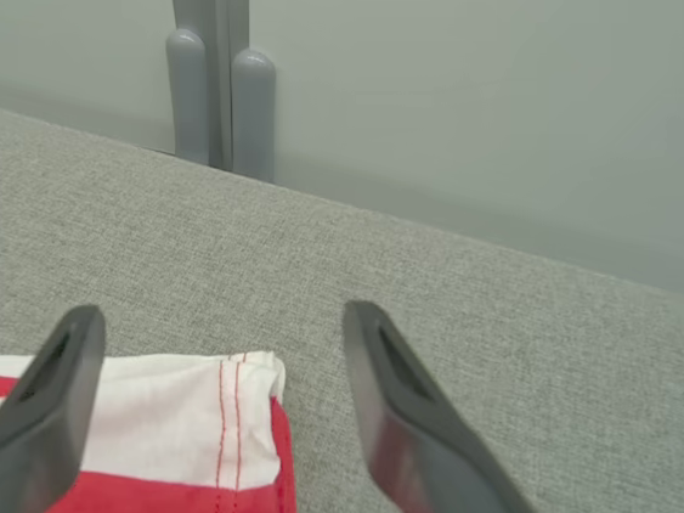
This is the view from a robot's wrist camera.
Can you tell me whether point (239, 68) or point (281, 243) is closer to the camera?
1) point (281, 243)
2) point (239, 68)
1) point (281, 243)

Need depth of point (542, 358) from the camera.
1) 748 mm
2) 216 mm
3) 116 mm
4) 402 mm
2) 216 mm

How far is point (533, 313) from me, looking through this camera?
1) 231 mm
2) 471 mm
1) 231 mm

